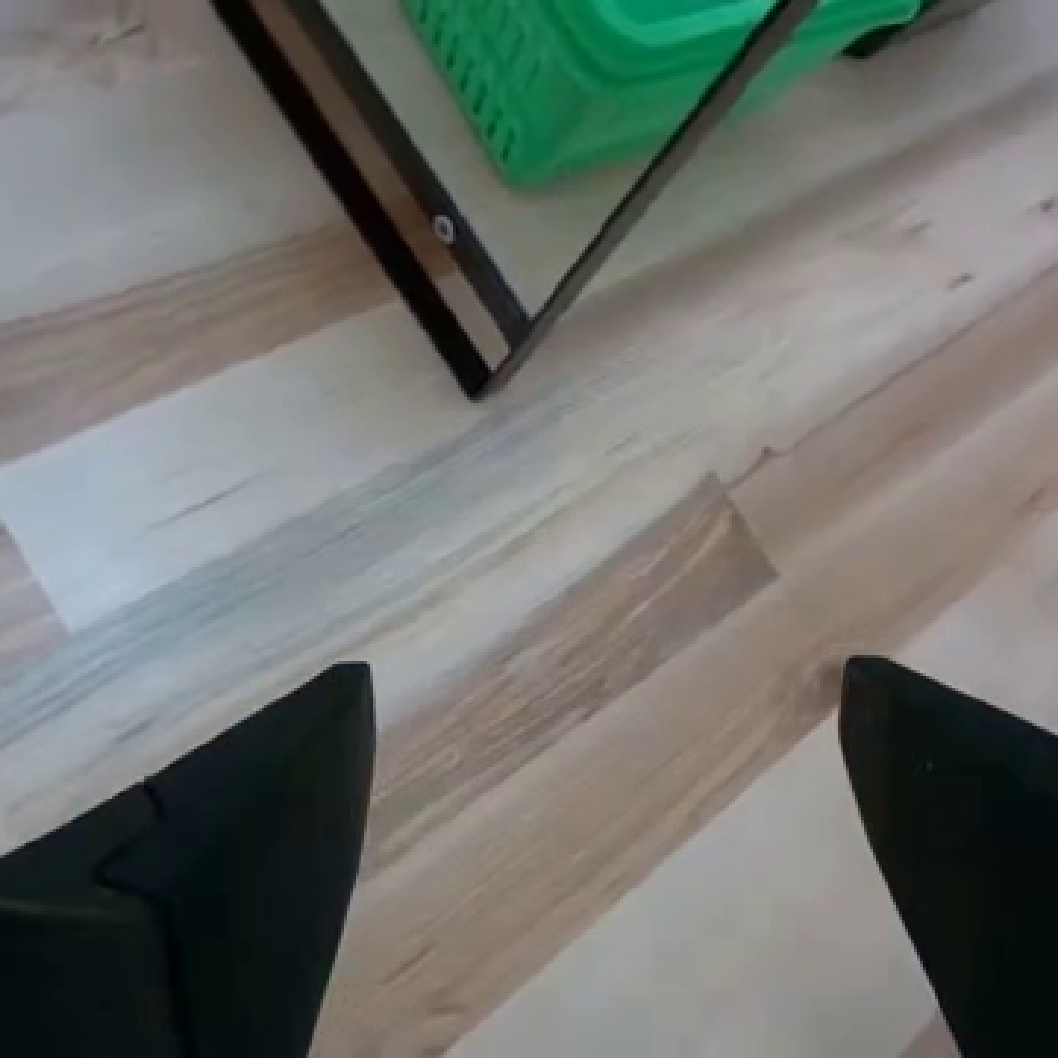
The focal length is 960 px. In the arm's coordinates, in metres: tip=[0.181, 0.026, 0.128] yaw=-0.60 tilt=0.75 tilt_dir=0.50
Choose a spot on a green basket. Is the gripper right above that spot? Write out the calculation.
Green basket: pixel (580, 74)
Going straight down, the gripper lands at: (335, 775)
Gap right in the picture ≈ 0.019 m
Gap up in the picture ≈ 0.134 m
Picture right, in the arm's axes = (cos(yaw), sin(yaw)) = (cos(-0.60), sin(-0.60)) = (0.825, -0.565)
Picture up, in the arm's axes = (-sin(yaw), cos(yaw)) = (0.565, 0.825)
Move = gap right × picture right + gap up × picture up = 0.019 × (0.825, -0.565) + 0.134 × (0.565, 0.825) = (0.091, 0.100) m
Goal = tip + move = (0.181, 0.026) + (0.091, 0.100) = (0.272, 0.126) m
Distance to move = √(0.091² + 0.100²) = 0.135 m
Lined up (within 0.02 m)? 0.135 ≥ 0.02, so no
